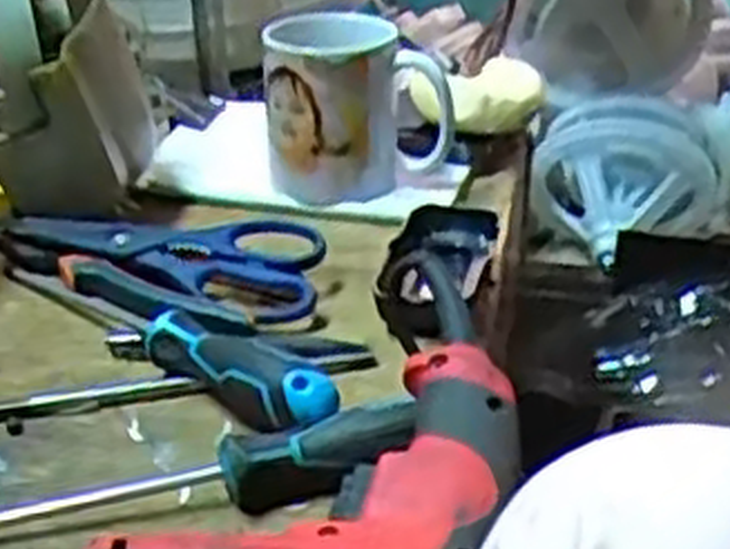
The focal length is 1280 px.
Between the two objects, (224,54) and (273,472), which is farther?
(224,54)

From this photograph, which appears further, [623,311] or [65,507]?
[623,311]

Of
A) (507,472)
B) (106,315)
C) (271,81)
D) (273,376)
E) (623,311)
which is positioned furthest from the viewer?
(623,311)

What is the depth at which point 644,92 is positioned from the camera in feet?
3.464

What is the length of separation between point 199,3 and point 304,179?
0.274m

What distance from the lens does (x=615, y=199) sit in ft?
3.299

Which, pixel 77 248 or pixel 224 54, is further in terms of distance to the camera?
pixel 224 54

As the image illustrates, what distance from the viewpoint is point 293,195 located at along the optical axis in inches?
30.96

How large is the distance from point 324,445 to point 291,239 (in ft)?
0.628

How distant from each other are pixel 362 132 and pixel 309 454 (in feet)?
0.920

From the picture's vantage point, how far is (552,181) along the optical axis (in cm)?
108.4

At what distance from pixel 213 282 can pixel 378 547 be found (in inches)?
11.37

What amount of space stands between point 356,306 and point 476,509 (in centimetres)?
24.3

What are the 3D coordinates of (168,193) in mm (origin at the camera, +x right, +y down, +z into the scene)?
(-124, -52, 807)

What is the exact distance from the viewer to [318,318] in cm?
67.3

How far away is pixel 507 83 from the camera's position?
84.0 cm

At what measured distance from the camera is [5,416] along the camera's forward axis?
0.592 m

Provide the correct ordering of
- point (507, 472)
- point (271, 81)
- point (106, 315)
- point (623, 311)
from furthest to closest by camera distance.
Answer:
1. point (623, 311)
2. point (271, 81)
3. point (106, 315)
4. point (507, 472)

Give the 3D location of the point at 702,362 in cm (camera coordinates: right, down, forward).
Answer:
(23.6, 6.2, 92.2)

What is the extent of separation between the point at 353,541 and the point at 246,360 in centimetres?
16.2

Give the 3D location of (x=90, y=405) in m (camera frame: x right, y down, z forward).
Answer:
(-0.131, 0.062, 0.601)

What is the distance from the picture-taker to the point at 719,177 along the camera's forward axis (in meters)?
1.021

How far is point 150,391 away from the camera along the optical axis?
0.611 m
